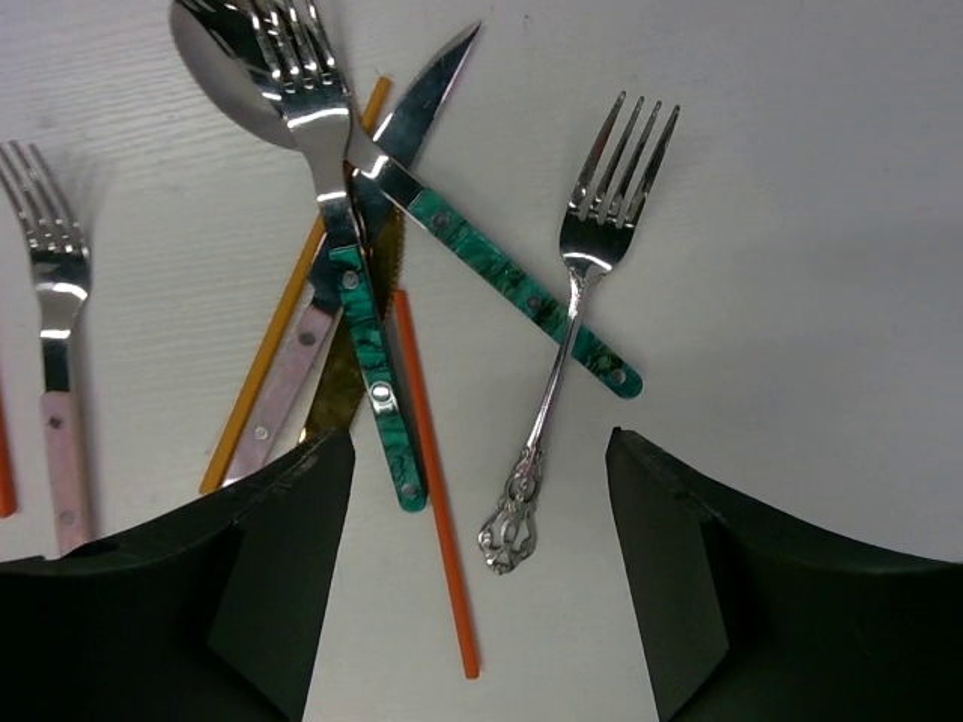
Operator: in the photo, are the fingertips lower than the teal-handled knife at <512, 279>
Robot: Yes.
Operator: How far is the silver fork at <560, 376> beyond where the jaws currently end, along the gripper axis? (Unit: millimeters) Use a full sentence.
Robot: In the pointing direction, the distance still to close between the jaws and the silver fork at <560, 376> is 68 mm.
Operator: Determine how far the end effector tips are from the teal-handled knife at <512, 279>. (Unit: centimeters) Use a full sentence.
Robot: Measured at the fingertips, my distance to the teal-handled knife at <512, 279> is 9.0 cm.
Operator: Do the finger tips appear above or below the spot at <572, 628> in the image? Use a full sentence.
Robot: The finger tips appear above the spot at <572, 628> in the image.
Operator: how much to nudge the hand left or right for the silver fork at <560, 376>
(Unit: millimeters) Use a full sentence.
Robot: The left/right gap between the gripper fingers and the silver fork at <560, 376> measures 33 mm right.
